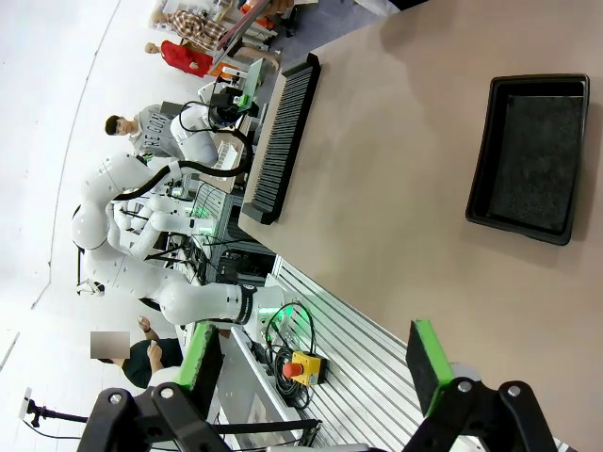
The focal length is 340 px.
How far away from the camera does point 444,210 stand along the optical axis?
1.439 feet

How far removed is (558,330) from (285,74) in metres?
0.972

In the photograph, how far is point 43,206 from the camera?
13.050ft

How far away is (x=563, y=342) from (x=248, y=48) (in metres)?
4.488

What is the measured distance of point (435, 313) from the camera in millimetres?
419

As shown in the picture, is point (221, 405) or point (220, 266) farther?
point (220, 266)

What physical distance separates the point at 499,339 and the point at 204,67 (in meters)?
4.655

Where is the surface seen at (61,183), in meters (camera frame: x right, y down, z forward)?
(-3.527, -0.722, 4.034)

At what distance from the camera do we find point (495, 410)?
9.6cm

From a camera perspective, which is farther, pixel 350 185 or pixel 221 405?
pixel 221 405

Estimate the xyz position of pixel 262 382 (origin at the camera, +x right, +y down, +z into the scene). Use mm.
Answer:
(-131, 487, 1017)

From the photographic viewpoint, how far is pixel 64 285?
4425 millimetres

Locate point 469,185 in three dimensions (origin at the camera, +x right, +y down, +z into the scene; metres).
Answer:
(0.220, -0.061, 0.407)

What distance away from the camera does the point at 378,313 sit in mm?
515

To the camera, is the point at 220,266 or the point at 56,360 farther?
the point at 56,360

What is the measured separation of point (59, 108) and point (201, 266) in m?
3.716

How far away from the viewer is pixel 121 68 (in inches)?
154.67

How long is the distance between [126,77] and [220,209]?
3491mm

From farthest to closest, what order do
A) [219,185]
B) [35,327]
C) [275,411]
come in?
1. [35,327]
2. [219,185]
3. [275,411]

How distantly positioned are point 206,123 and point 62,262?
505.1cm

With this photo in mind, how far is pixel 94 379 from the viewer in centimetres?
301.9

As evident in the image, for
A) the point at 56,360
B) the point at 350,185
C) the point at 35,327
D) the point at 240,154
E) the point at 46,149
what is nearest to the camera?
the point at 350,185

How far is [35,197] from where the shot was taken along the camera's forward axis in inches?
151.99
